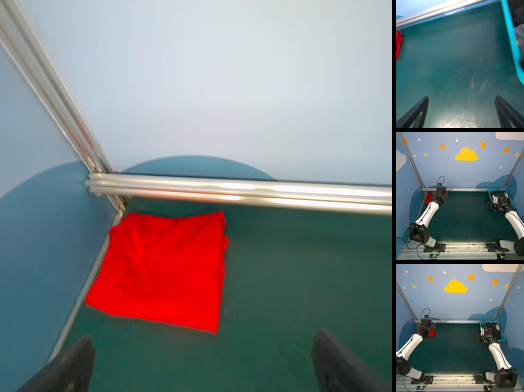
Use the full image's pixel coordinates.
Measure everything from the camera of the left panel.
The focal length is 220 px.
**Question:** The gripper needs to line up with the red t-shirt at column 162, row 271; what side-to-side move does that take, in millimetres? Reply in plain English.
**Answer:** 67 mm to the left, roughly.

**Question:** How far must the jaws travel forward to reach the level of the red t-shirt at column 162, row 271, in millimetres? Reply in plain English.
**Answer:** 240 mm more.

